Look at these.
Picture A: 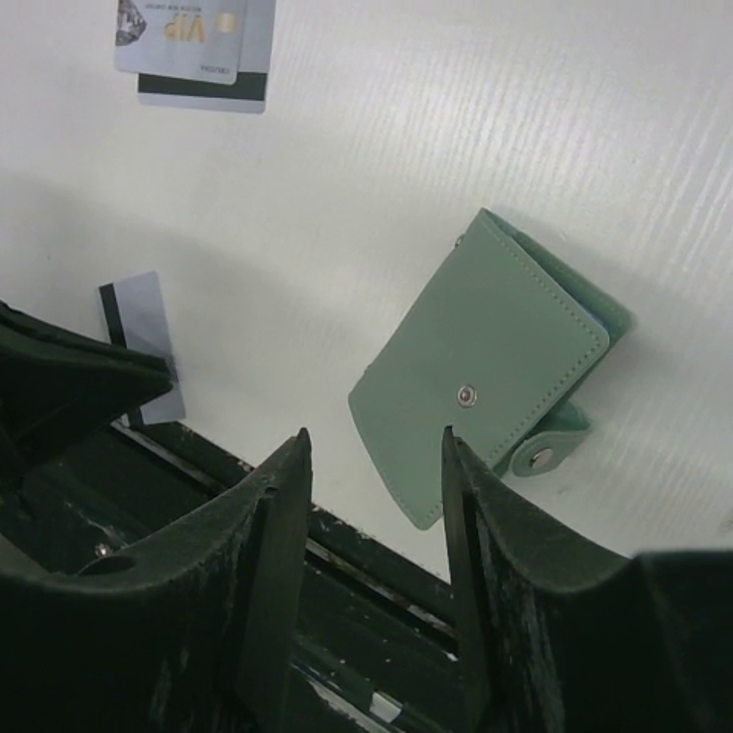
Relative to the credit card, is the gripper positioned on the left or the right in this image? Right
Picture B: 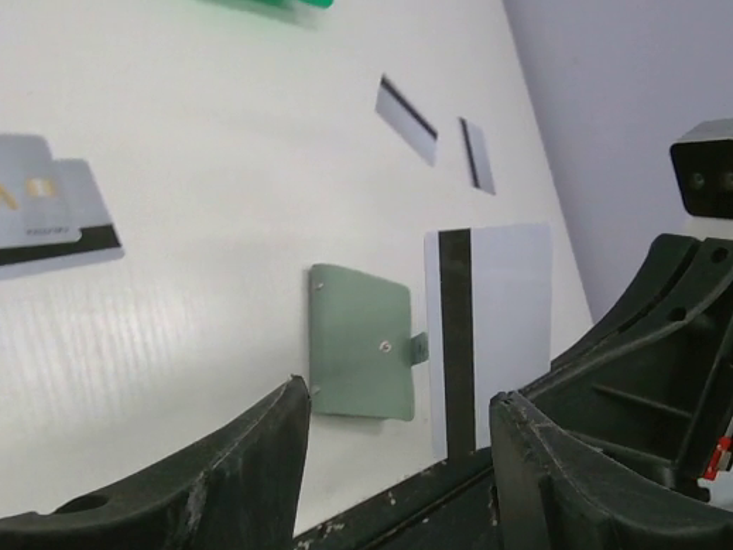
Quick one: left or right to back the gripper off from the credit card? Right
